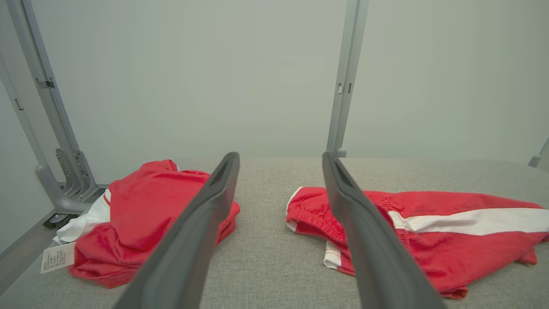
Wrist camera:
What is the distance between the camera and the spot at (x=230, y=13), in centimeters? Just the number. 62.3
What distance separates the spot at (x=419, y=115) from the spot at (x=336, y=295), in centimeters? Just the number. 81.0
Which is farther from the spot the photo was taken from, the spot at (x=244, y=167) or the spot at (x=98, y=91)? spot at (x=98, y=91)
